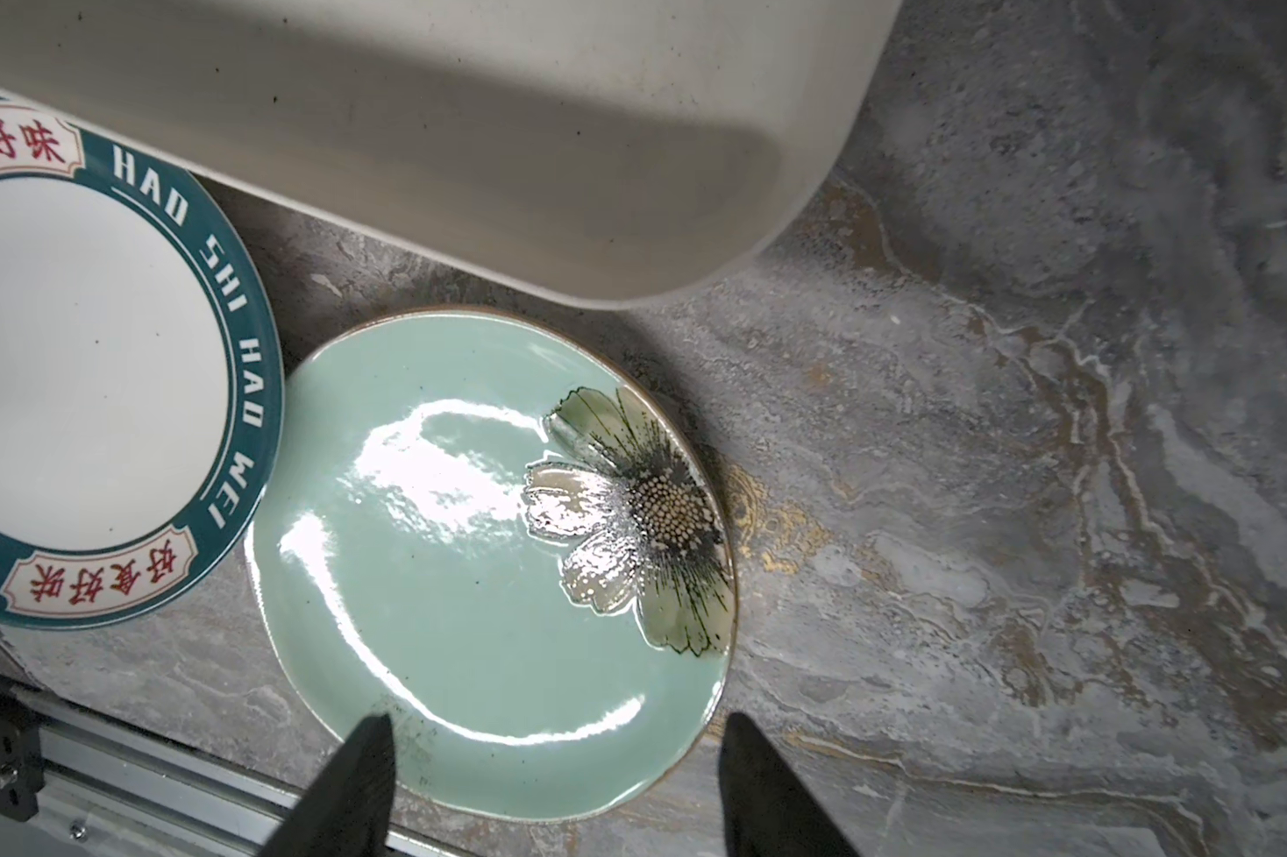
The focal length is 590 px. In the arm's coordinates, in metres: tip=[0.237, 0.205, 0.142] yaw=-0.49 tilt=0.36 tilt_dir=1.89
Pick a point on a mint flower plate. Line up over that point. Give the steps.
Mint flower plate: pixel (489, 559)
Spot straight below the gripper: (644, 479)
Error right in the image ~ -0.063 m
Error up in the image ~ -0.038 m
Image right, in the arm's axes = (cos(yaw), sin(yaw)) = (cos(-0.49), sin(-0.49)) = (0.882, -0.471)
Image up, in the arm's axes = (-sin(yaw), cos(yaw)) = (0.471, 0.882)
Move = error right * image right + error up * image up = -0.063 * (0.882, -0.471) + (-0.038) * (0.471, 0.882) = (-0.073, -0.004) m
Target = tip + move = (0.237, 0.205) + (-0.073, -0.004) = (0.164, 0.201) m
Length of the move = sqrt((-0.073)**2 + (-0.004)**2) = 0.073 m
Already lined up (within 0.02 m)? 0.073 >= 0.02, so no
